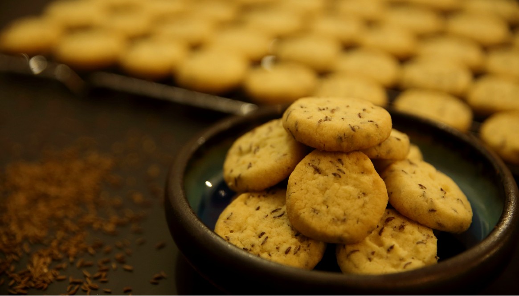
Tell me by how much point (40, 210) is farther from the camera than the speckled cookie top at (337, 123). (in cm) Format: JSON
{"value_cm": 9.0}
What's the distance to the shortbread cookie at (267, 230) from the camera position in cm? Format: JSON
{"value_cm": 23.5}
Has the stack of cookies got more than 9 centimetres of space between it and the camera? Format: JSON
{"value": true}
Does point (333, 205) fall at a range of less than 37 centimetres from the camera? Format: JSON
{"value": true}
Which is nearer in depth, point (471, 172) or point (196, 228)? Format: JSON
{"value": "point (196, 228)"}
How far off is point (40, 210) from the speckled cookie top at (337, 123) in cm? Format: JSON
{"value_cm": 18.0}
